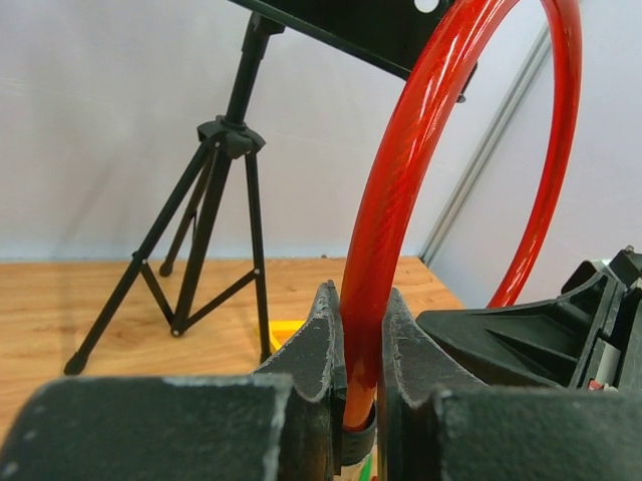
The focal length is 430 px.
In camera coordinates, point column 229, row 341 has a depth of 24.9 inches.
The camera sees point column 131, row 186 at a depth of 26.1 inches.
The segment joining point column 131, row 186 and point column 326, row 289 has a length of 23.4 inches.
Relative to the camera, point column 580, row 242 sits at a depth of 30.7 inches.
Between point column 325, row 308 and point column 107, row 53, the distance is 22.0 inches.
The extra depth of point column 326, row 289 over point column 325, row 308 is 0.8 inches.
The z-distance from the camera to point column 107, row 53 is 21.8 inches.
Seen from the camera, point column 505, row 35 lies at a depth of 31.4 inches.
